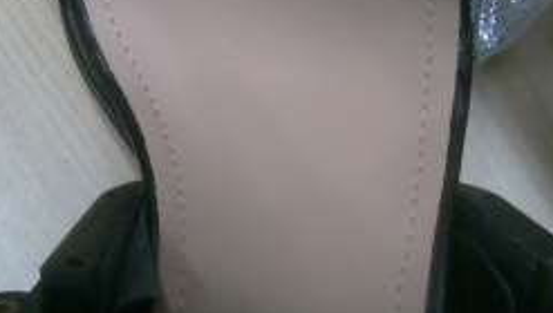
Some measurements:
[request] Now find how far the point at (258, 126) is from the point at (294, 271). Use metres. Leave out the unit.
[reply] 0.025
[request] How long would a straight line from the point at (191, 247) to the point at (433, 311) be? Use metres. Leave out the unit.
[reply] 0.042
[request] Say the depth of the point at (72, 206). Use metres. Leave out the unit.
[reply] 0.108
